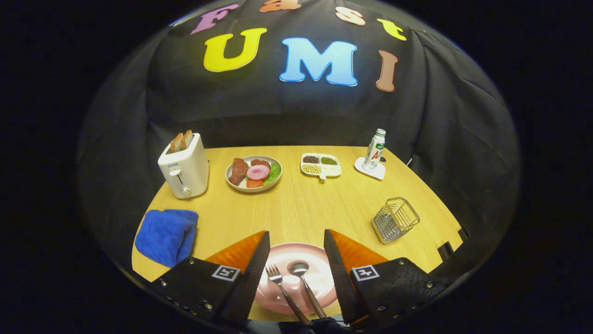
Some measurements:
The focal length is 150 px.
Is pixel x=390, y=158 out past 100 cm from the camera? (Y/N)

N.

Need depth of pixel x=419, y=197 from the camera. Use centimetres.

46.5 cm.

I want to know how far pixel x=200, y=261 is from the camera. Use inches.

2.5 in.

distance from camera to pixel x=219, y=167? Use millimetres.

571 mm.

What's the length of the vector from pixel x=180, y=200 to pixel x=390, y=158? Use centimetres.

99.6 cm.

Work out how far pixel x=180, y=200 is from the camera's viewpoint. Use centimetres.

38.3 cm.

